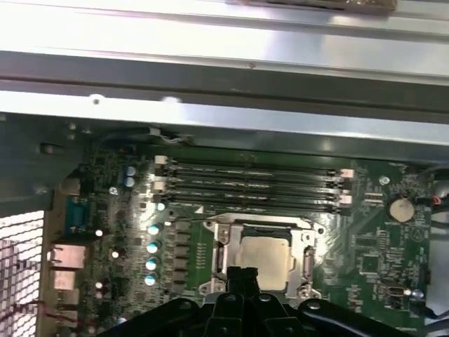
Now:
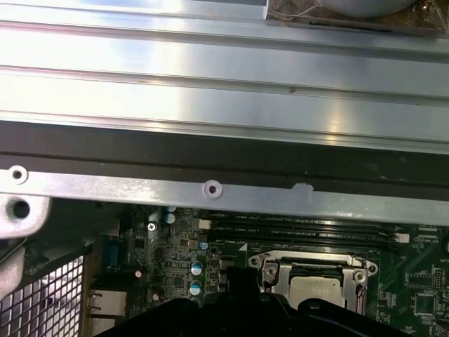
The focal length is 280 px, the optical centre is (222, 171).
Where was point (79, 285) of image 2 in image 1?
[39, 237]
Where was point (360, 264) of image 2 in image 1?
[308, 226]
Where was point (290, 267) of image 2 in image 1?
[241, 227]
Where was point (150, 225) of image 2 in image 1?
[112, 189]
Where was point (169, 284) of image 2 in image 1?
[129, 244]
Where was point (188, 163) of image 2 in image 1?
[74, 80]
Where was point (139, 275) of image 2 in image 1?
[100, 234]
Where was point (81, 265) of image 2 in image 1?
[41, 219]
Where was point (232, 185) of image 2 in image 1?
[111, 99]
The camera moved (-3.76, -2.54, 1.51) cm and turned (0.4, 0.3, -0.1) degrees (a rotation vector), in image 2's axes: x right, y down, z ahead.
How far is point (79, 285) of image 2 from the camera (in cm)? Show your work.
In image 1: (39, 237)
Lens distortion: small
With the camera's turn undone = (39, 237) rotated by (-0.4, -0.3, 0.1) degrees = (36, 239)
Parallax in y = 239 - 285 = -46 px
Pixels from centre = 239 - 171 = 68 px
Depth = (focal length * move down - pixels from centre * move ahead) / parallax = (280 * (-2.54) - 68 * 1.51) / (-46) = (-711.2 - 102.68) / (-46) = -813.88 / (-46) = 17.7 cm
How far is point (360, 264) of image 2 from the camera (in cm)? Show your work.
In image 1: (308, 226)
Lens distortion: small
With the camera's turn undone = (308, 226) rotated by (-0.4, -0.3, 0.1) degrees = (306, 228)
Parallax in x = 306 - 360 = -54 px
Pixels from centre = 306 - 222 = 84 px
Depth = (focal length * move right - pixels from centre * move ahead) / parallax = (280 * (-3.76) - 84 * 1.51) / (-54) = (-1052.8 - 126.84) / (-54) = -1179.64 / (-54) = 21.8 cm
